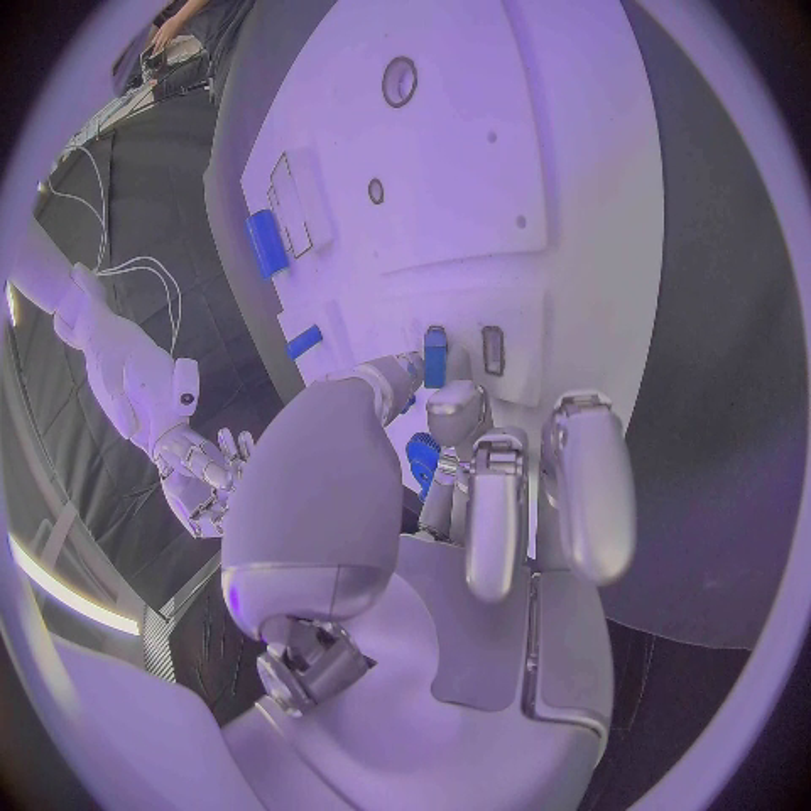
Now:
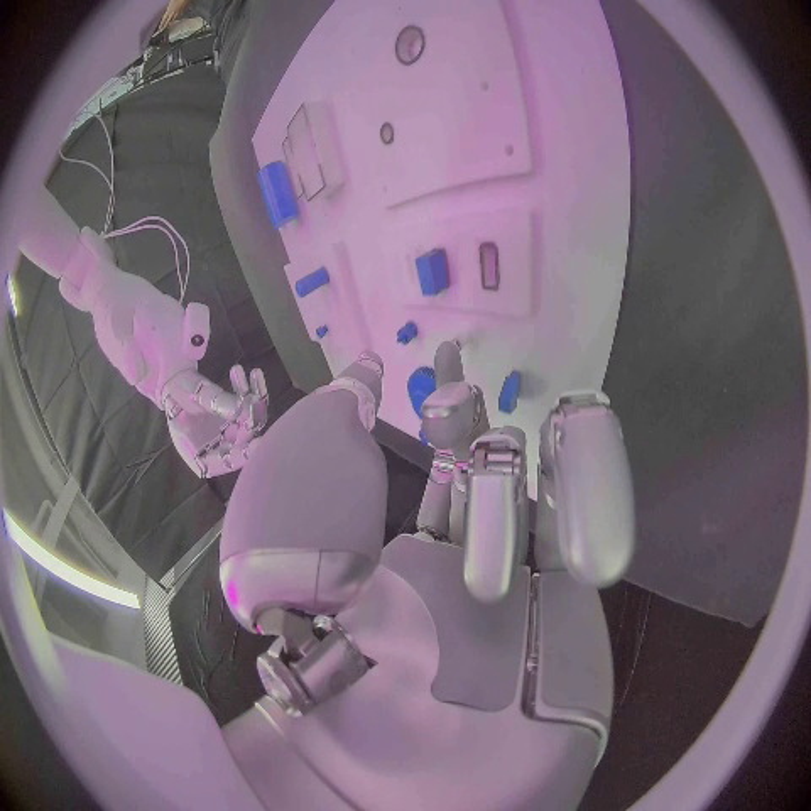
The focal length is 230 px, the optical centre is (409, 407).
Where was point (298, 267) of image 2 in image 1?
[291, 321]
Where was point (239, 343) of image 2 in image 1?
[237, 376]
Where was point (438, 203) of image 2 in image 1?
[436, 274]
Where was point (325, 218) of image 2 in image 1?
[316, 275]
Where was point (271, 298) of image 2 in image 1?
[267, 340]
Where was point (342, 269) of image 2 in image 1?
[335, 330]
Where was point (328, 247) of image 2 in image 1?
[320, 307]
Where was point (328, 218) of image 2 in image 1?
[319, 275]
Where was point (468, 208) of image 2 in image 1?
[471, 283]
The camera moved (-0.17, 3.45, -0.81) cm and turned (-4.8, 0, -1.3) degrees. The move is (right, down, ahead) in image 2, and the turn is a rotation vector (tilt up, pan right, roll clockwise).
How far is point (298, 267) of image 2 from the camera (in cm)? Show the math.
In image 1: (291, 321)
Lens distortion: too large to triangulate
Depth by eye ≈ 26.4 cm
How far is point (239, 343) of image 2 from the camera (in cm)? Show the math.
In image 1: (237, 376)
Lens distortion: too large to triangulate
Depth by eye ≈ 94.2 cm
